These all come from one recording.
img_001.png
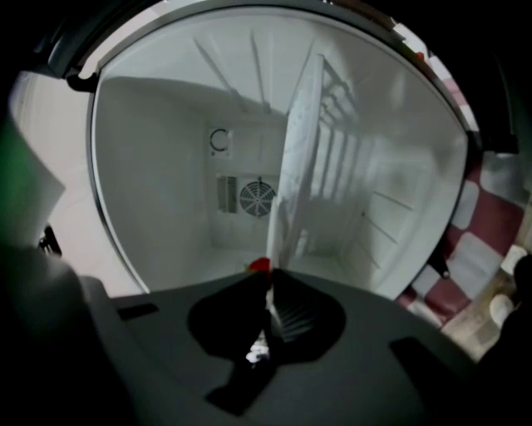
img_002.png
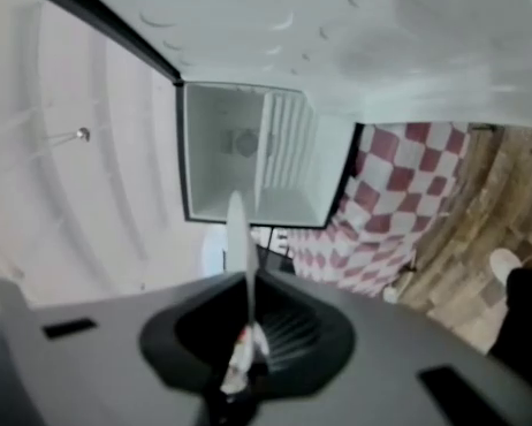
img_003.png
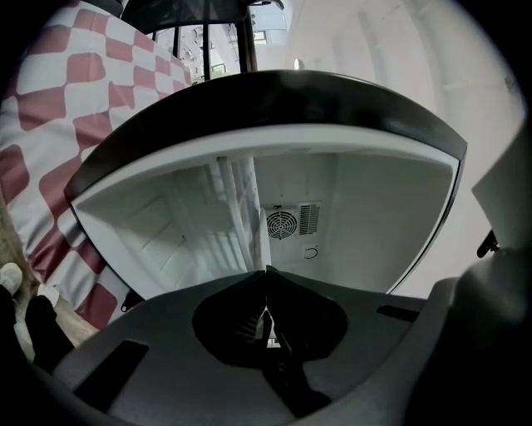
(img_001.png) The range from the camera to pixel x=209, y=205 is 0.290 m.
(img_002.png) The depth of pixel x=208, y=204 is 0.540 m.
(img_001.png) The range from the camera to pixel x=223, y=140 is 0.230 m.
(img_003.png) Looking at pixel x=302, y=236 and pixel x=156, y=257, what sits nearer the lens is pixel x=156, y=257.
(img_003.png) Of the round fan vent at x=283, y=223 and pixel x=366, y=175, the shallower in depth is pixel x=366, y=175.
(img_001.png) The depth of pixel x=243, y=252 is 0.340 m.
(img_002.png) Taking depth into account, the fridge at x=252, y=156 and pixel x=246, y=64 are 0.397 m apart.
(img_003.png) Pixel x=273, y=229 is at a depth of 0.301 m.
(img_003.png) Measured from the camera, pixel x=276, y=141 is 0.043 m away.
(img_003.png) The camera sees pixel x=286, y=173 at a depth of 0.247 m.
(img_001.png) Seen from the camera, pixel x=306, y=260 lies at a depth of 0.342 m.
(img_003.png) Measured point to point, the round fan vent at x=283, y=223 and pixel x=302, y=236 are 0.078 m apart.
